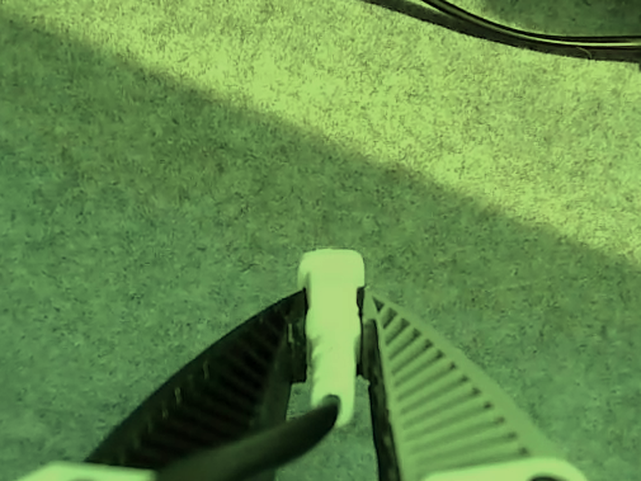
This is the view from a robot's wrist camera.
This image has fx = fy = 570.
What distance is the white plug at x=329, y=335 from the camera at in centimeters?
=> 12.0 cm
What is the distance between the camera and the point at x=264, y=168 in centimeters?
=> 19.0 cm
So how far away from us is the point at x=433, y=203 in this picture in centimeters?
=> 19.5 cm
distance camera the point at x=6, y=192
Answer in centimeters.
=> 18.5 cm
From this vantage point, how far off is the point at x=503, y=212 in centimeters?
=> 19.7 cm
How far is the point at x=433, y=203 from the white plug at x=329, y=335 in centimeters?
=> 8.9 cm
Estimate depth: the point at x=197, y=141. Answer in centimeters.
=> 18.8 cm
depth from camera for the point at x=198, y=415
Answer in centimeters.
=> 9.3 cm
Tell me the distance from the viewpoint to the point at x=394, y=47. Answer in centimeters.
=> 19.1 cm
